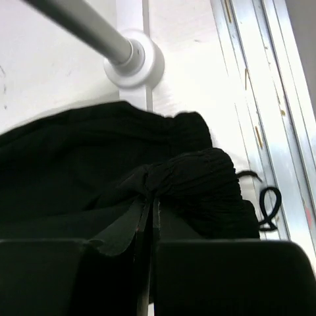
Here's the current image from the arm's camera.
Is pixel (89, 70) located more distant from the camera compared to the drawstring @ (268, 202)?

Yes.

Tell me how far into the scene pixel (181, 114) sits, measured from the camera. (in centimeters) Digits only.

24.9

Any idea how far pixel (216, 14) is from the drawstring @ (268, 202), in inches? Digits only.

7.8

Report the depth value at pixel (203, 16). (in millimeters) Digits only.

265

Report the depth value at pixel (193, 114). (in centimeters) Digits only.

24.8

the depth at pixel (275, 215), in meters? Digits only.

0.251

